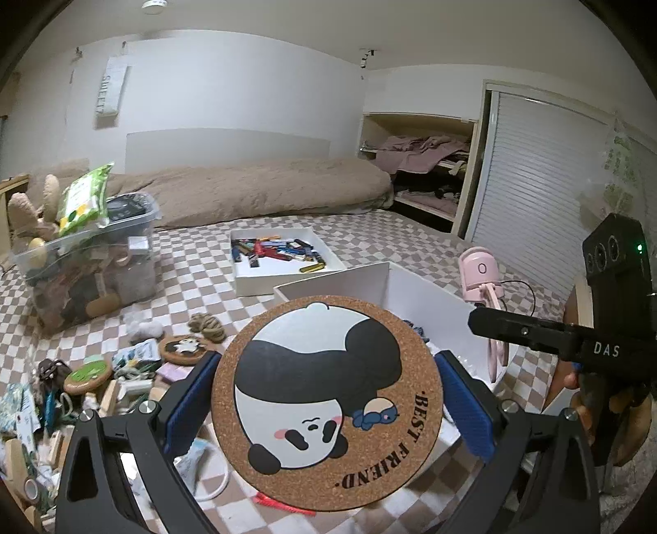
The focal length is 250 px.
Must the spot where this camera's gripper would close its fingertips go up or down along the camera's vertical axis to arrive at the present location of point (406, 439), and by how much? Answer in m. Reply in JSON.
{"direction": "down", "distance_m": 0.024}

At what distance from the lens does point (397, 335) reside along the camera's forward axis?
108 mm

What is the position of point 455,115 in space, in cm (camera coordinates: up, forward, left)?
(82.4, 92.5, -64.1)

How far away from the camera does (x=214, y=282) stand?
56.7 cm

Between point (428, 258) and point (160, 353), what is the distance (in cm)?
84.7

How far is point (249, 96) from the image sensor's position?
1.003 meters

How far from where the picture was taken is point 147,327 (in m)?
0.355

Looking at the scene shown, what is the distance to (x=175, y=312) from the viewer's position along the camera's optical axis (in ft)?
1.458

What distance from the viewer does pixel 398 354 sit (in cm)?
10.1

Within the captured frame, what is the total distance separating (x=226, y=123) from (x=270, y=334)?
131.2 centimetres

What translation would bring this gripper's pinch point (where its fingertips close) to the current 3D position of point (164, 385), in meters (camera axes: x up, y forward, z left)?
(-0.111, 0.149, 0.225)

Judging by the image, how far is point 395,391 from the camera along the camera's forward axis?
0.091 m

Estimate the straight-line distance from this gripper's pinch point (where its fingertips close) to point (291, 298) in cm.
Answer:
26.5

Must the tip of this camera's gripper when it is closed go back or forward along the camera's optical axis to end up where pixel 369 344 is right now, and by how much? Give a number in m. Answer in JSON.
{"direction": "back", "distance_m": 0.026}

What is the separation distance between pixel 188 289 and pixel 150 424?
1.745 ft

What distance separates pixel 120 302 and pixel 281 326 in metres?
0.535

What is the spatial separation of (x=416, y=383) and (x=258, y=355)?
0.066m

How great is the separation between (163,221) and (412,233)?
106.1cm

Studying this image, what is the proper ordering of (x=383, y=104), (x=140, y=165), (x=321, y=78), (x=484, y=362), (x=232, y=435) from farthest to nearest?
(x=383, y=104) → (x=321, y=78) → (x=140, y=165) → (x=484, y=362) → (x=232, y=435)

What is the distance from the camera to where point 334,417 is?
0.274 ft

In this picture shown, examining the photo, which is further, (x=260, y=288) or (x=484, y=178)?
(x=484, y=178)

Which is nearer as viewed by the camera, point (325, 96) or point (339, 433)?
point (339, 433)

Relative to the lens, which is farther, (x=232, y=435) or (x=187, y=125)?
(x=187, y=125)

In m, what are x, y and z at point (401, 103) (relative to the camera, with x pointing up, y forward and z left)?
(1.038, 1.150, -0.443)

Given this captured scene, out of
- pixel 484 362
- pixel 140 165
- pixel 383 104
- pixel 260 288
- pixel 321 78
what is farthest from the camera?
pixel 383 104

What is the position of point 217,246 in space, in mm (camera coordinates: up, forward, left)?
(112, 741, 341)

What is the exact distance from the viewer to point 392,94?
117.7 cm
